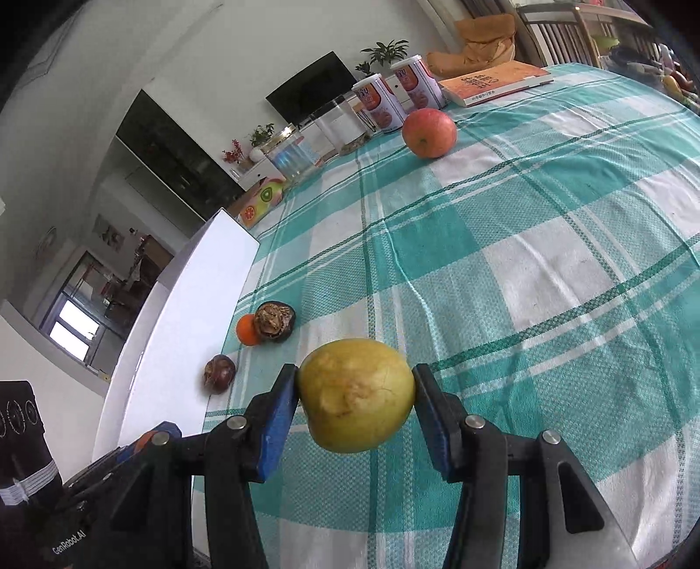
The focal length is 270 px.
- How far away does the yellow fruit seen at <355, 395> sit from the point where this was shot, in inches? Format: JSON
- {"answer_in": 3.7}
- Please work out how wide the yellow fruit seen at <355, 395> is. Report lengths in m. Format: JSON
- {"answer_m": 0.046}
